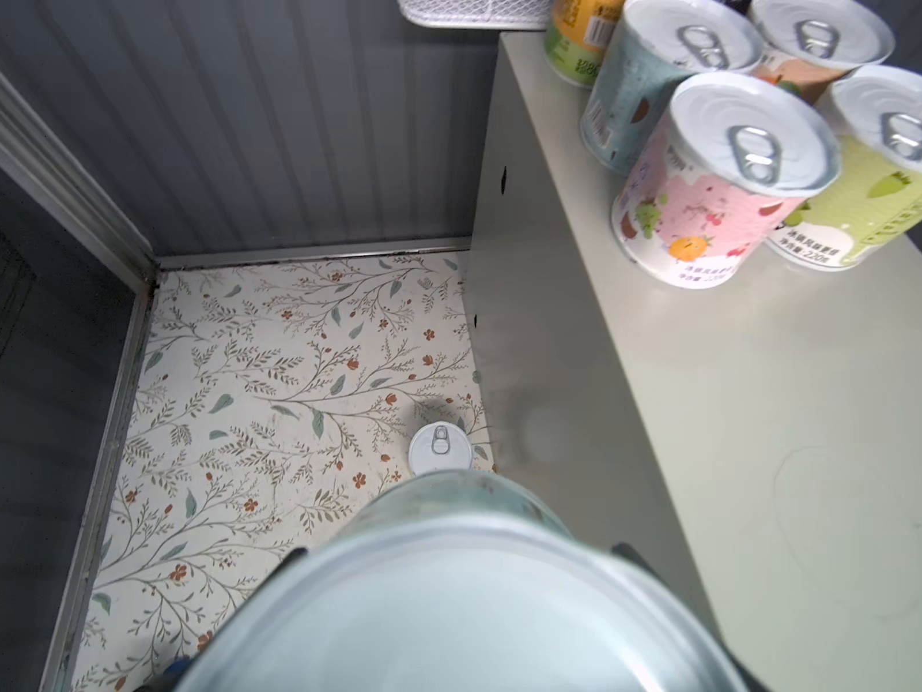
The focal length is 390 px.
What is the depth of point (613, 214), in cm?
22.1
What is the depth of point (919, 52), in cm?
52.6
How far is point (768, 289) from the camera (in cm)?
21.1
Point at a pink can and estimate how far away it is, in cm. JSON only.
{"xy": [740, 152], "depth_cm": 16.3}
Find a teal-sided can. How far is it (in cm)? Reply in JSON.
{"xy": [675, 39], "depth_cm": 19.8}
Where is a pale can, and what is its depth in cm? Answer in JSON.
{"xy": [909, 147], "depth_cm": 17.3}
